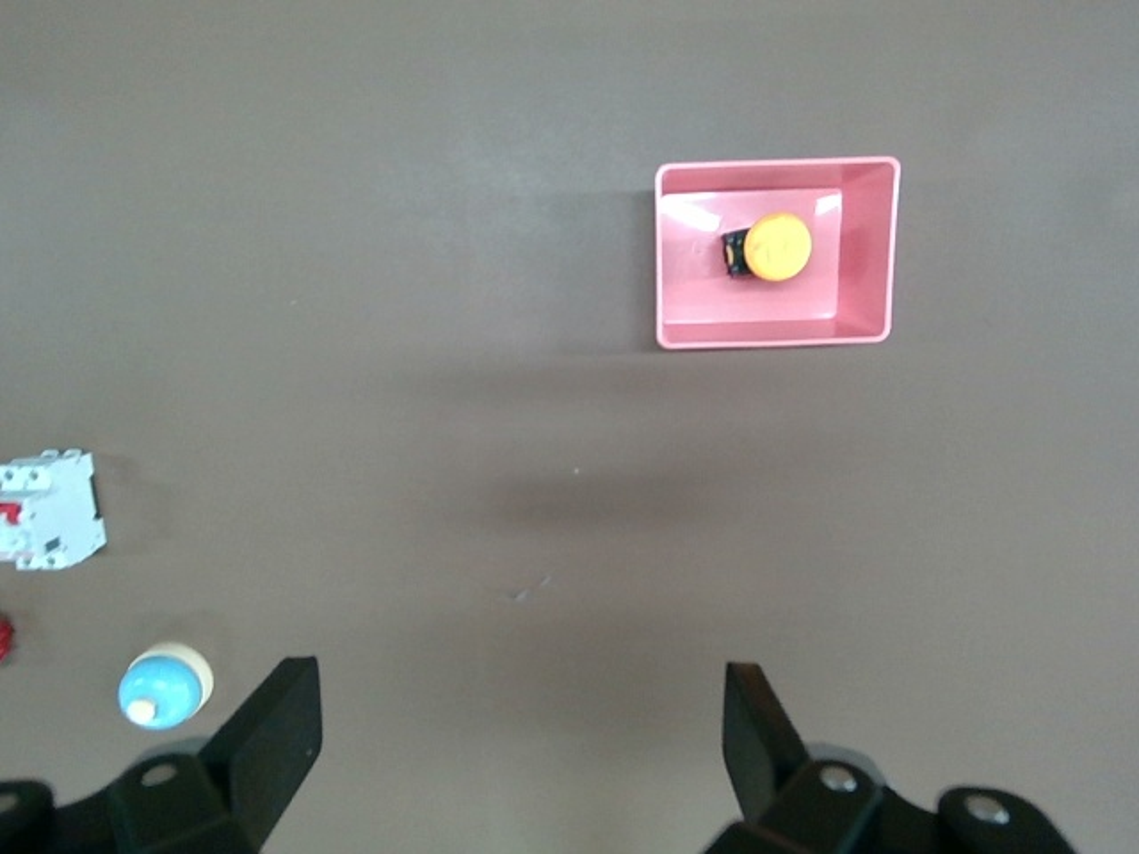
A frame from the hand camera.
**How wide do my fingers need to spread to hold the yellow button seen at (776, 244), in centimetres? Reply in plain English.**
The real width of the yellow button seen at (776, 244) is roughly 3.8 centimetres.

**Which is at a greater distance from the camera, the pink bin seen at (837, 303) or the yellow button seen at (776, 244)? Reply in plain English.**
Of the pink bin seen at (837, 303) and the yellow button seen at (776, 244), the camera is farther from the pink bin.

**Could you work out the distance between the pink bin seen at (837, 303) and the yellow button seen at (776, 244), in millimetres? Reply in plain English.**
Going straight from the pink bin seen at (837, 303) to the yellow button seen at (776, 244) covers 111 millimetres.

